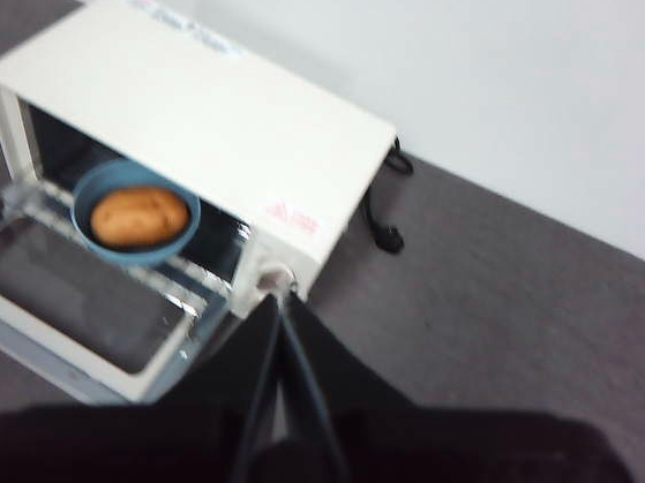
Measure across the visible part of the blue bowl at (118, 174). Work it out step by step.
Physical size ≈ 11.7 cm
Edges: (75, 188), (186, 243)
Size in pixels = √((186 − 75)² + (243 − 188)²) = 124 px
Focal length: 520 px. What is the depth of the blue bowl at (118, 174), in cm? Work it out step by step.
Depth = focal length × physical size / size in pixels = 520 × 11.7 / 124 = 49.1 cm
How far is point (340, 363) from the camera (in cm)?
9.3
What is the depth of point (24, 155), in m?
0.565
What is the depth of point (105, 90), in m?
0.503
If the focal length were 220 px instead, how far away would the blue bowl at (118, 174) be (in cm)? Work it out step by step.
Depth = focal length × physical size / size in pixels = 220 × 11.7 / 124 = 20.8 cm
